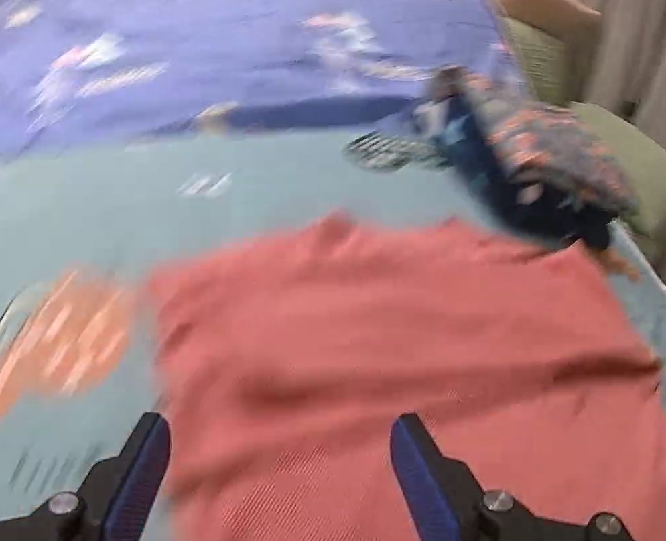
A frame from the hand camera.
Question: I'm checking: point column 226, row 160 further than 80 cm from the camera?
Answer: Nope.

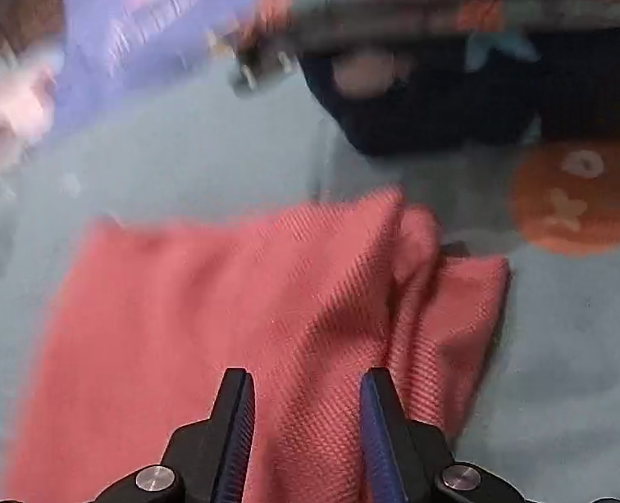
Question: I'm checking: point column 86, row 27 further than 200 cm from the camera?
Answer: Nope.

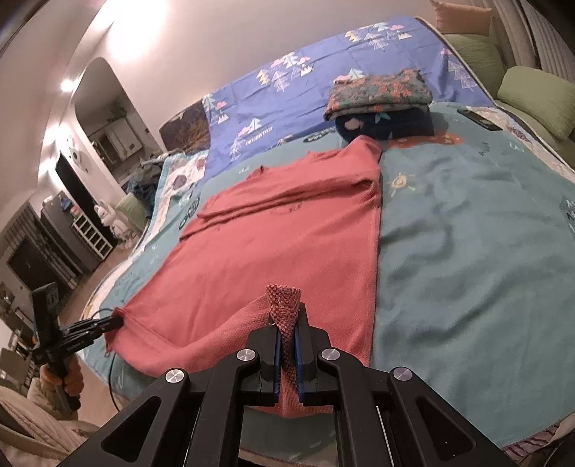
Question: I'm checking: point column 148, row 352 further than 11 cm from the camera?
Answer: Yep.

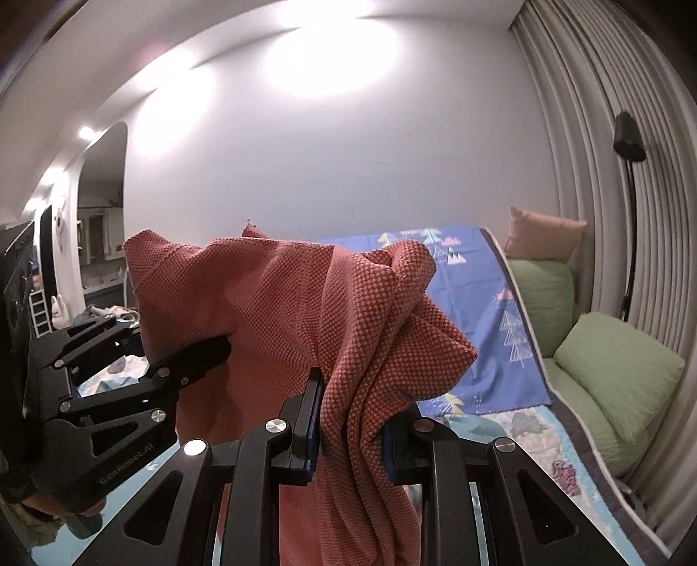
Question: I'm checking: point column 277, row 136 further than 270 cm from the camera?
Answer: Nope.

